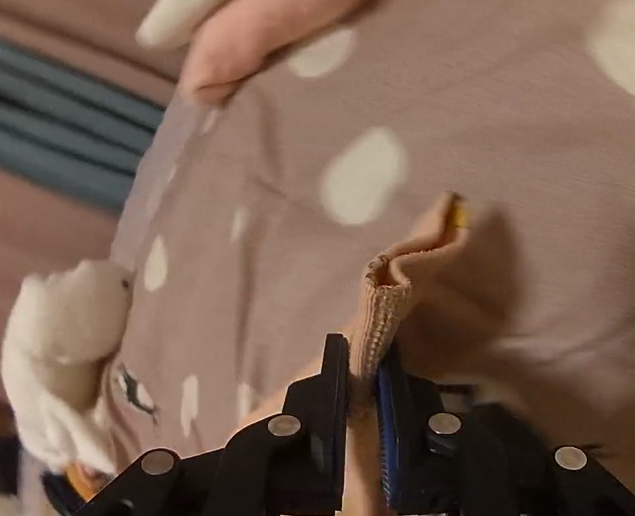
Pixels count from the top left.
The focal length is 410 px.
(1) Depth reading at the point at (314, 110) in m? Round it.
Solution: 0.33m.
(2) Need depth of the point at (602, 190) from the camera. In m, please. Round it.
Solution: 0.11m.
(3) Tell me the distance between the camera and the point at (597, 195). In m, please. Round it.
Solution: 0.11m.
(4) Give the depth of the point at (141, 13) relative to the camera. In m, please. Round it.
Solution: 0.94m.
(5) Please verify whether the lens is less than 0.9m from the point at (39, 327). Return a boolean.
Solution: True
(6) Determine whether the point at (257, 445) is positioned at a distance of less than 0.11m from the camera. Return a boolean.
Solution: True
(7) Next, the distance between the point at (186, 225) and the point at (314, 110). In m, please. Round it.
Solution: 0.20m.
